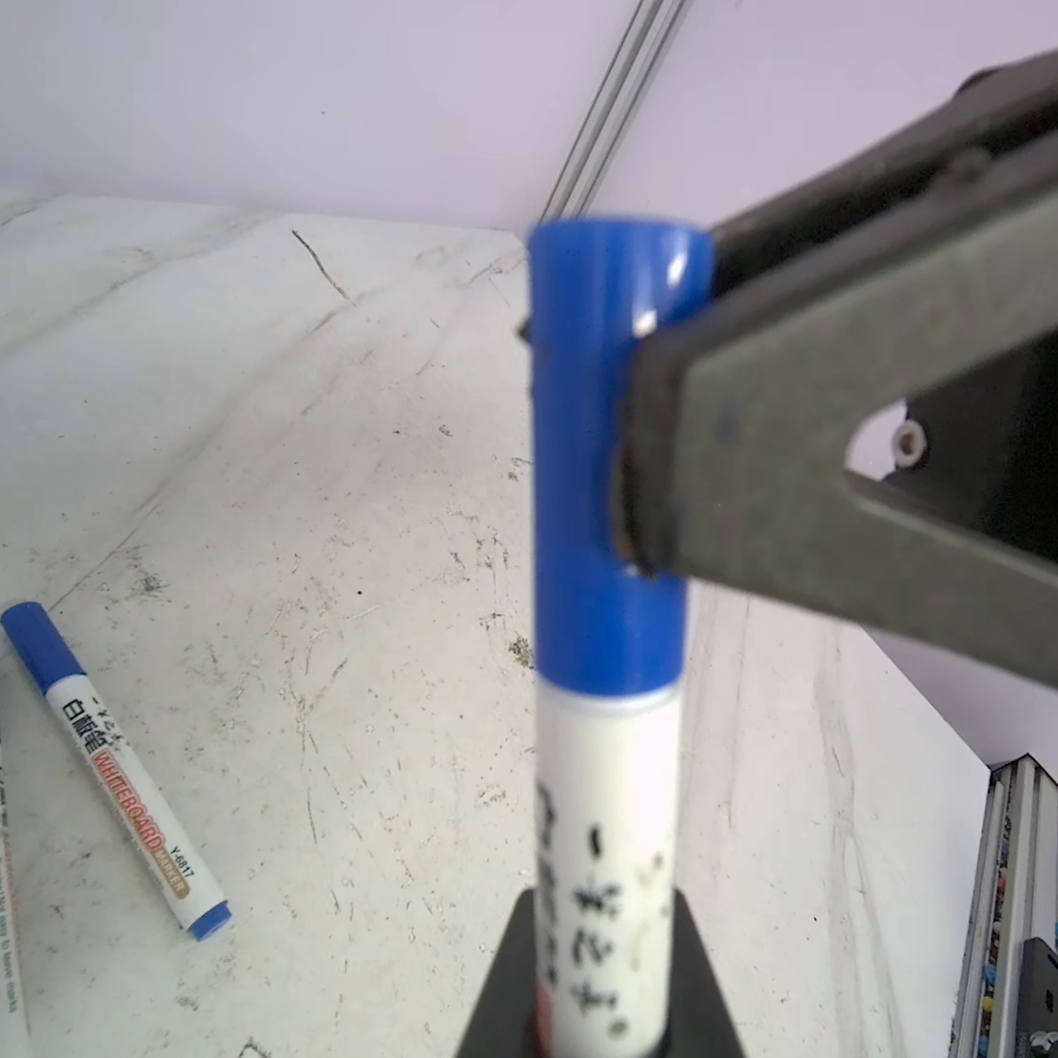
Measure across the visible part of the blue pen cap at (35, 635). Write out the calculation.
True span ≈ 3.3 cm
Opposite edges: (17, 605), (61, 680)
Apparent span = √((61 - 17)² + (680 - 605)²) = 87 px
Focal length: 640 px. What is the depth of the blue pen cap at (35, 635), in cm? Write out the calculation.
Distance = focal length · true span / apparent span = 640 · 3.3 / 87 = 24.3 cm
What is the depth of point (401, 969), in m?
0.254
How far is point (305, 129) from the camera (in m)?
0.469
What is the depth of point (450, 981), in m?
0.260
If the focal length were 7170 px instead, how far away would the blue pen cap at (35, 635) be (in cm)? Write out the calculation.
Distance = focal length · true span / apparent span = 7170 · 3.3 / 87 = 272.0 cm
